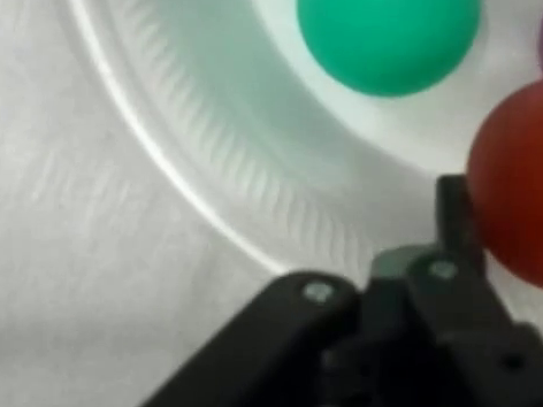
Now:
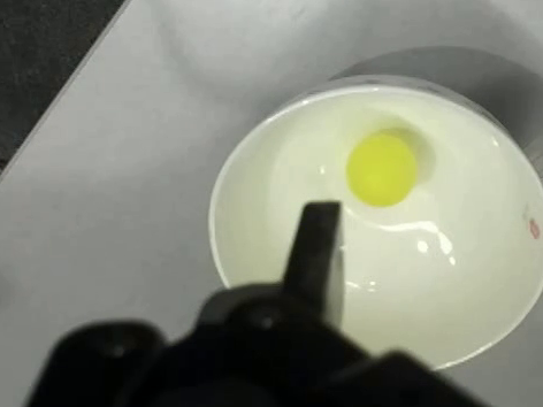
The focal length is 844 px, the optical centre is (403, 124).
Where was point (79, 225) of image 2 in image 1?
out of view
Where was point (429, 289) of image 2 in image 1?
out of view
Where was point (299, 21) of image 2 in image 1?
out of view
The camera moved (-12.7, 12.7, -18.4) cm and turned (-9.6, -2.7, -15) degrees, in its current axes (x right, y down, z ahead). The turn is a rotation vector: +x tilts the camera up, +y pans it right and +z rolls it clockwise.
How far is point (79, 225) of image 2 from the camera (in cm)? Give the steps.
Same point in image 1: out of view, so can't triangulate
Depth ≈ 52.8 cm
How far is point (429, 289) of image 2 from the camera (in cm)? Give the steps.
Same point in image 1: out of view, so can't triangulate
Depth ≈ 49.0 cm
